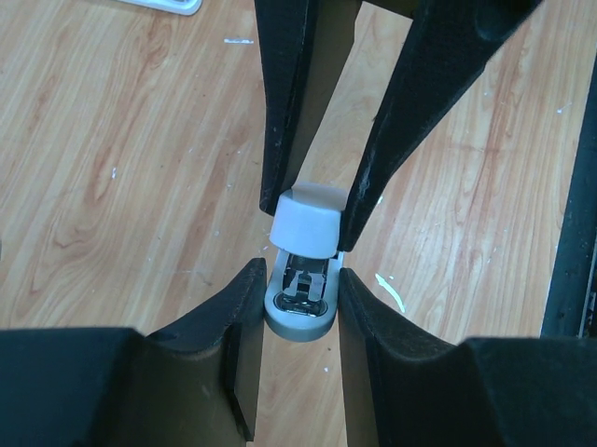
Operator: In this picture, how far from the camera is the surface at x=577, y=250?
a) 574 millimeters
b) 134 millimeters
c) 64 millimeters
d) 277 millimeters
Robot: d)
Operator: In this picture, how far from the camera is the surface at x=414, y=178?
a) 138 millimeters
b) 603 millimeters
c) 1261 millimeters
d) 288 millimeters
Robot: d)
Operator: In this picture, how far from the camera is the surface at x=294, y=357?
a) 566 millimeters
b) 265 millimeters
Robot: b)
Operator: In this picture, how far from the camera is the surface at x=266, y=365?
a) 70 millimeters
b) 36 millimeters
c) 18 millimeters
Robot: a)
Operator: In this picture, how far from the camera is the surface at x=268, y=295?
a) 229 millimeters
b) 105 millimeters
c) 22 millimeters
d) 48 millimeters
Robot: b)
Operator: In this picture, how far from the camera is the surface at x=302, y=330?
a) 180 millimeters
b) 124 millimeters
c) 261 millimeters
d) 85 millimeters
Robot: b)
